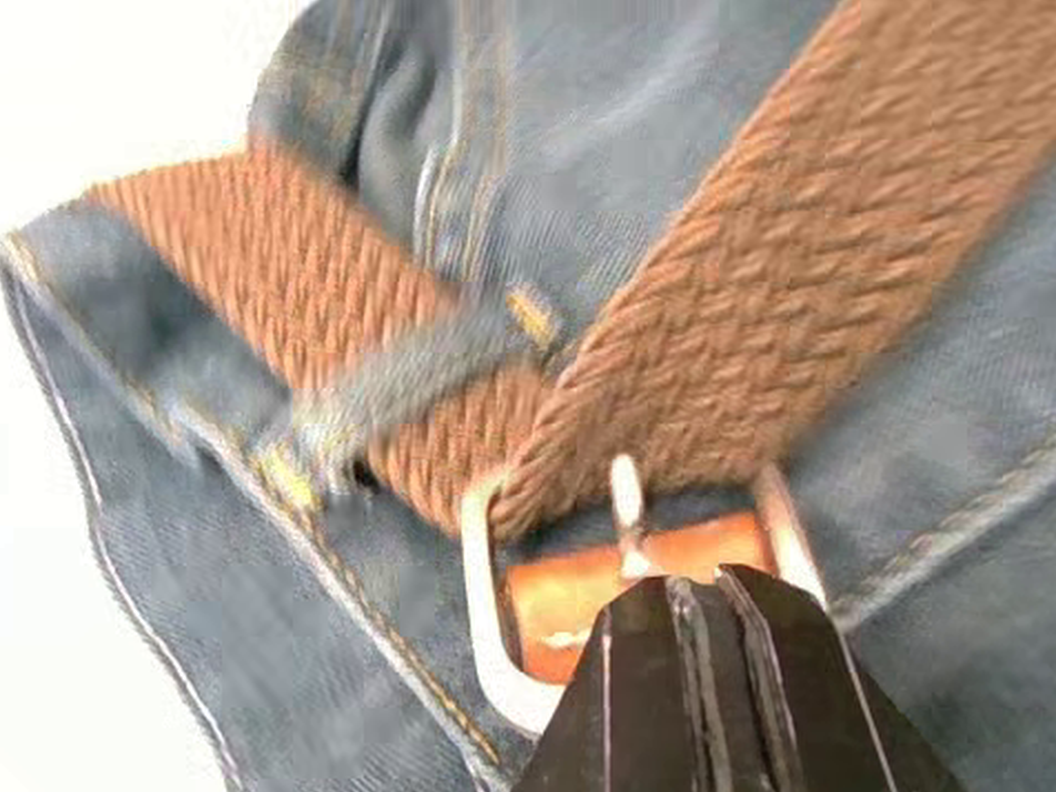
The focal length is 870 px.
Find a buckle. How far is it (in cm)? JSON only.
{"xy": [551, 597], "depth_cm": 10.2}
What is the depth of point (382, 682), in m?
0.116
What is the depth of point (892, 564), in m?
0.105
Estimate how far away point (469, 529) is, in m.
0.105
